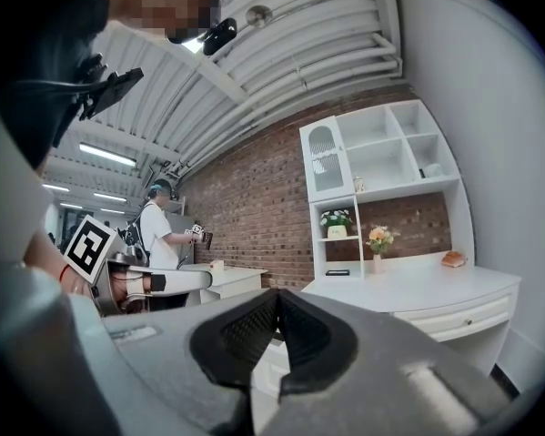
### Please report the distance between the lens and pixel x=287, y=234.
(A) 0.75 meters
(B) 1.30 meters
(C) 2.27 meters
B

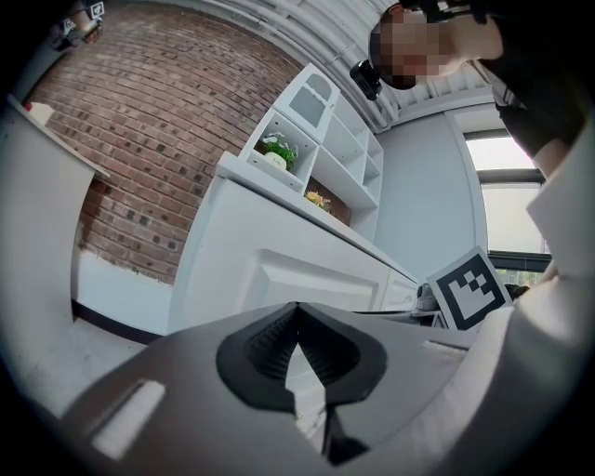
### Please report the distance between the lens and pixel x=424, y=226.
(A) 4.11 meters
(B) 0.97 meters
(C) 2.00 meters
B

